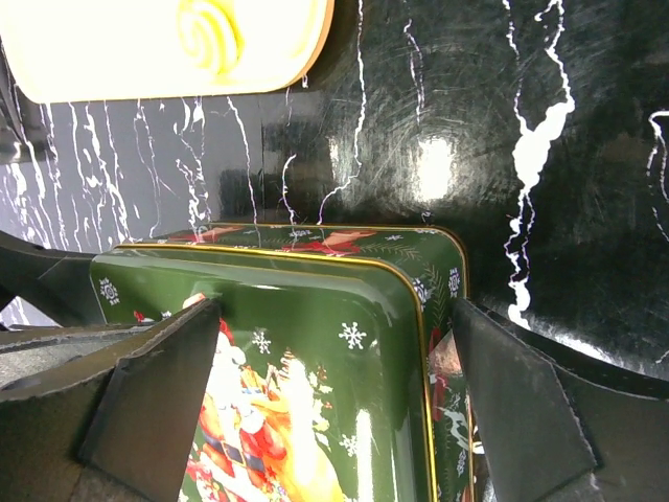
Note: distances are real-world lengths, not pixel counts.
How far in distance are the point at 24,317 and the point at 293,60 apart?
58.6cm

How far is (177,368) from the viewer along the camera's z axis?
110 mm

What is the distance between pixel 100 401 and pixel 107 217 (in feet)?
0.956

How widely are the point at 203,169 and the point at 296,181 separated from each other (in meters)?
0.071

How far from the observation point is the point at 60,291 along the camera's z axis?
0.233m

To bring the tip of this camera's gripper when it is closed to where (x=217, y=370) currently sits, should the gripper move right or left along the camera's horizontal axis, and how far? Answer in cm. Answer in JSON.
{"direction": "left", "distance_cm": 4.7}

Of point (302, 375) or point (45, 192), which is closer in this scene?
point (302, 375)

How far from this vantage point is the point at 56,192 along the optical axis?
14.57 inches

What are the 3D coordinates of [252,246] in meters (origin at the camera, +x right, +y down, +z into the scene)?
(-0.034, -0.004, 0.163)

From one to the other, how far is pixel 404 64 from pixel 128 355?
0.432ft

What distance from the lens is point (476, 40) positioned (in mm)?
134

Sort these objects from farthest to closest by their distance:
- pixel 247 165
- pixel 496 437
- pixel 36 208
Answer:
pixel 36 208 > pixel 247 165 > pixel 496 437

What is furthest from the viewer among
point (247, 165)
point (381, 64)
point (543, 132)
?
point (247, 165)

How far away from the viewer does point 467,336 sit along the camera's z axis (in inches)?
5.14

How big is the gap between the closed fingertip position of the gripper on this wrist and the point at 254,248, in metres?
0.039

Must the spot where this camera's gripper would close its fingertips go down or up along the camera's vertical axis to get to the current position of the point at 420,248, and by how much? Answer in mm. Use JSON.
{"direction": "up", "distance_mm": 22}

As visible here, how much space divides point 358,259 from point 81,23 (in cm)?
26.5

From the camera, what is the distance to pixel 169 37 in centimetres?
21.5

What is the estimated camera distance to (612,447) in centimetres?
6.2

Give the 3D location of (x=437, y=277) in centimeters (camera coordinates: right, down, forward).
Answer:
(3.2, 0.7, 13.3)

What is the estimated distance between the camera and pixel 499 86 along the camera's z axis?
0.441 ft

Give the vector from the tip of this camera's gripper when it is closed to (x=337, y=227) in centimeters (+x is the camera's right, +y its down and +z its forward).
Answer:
(0.1, -3.2, 3.6)

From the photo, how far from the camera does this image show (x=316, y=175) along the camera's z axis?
0.190 m

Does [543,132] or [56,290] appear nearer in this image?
[543,132]

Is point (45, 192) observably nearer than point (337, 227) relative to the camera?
No

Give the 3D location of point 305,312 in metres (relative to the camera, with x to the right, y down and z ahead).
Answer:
(-0.010, 0.017, 0.125)

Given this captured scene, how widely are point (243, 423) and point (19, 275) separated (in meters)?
0.163
